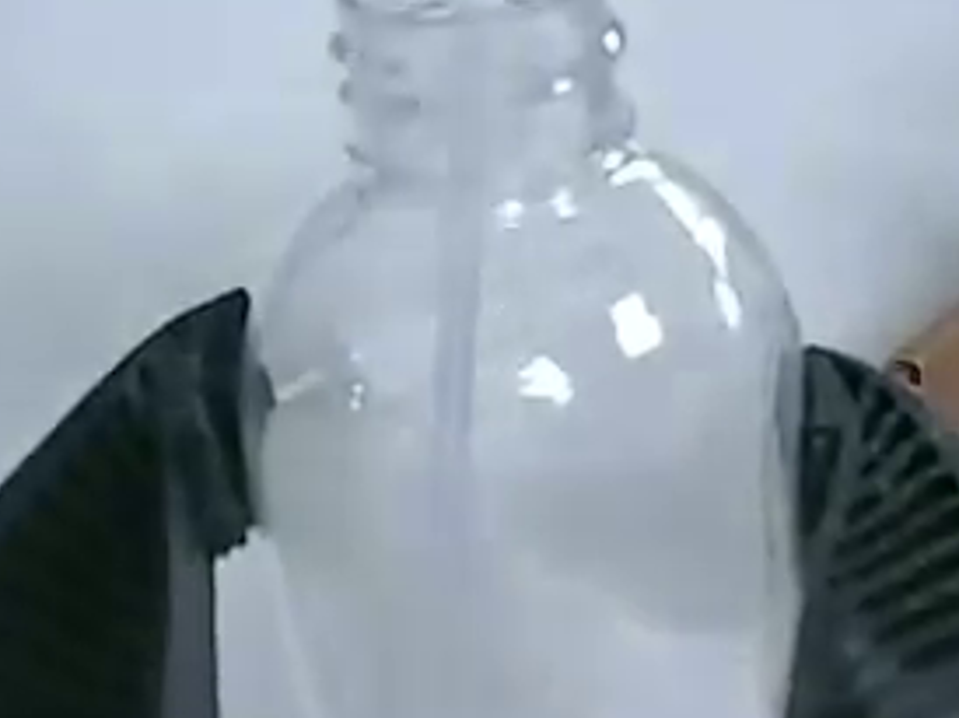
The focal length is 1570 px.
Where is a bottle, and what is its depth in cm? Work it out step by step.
Location: (547, 670)
Edge pixels: (257, 462), (792, 462)
Size in the image = 792 - 257 = 535 px
Actual size ~ 4.2 cm
Distance = focal length * actual size / size in the image = 1570 * 4.2 / 535 = 12.3 cm
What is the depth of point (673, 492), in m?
0.122
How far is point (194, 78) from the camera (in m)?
0.425
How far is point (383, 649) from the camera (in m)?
0.127
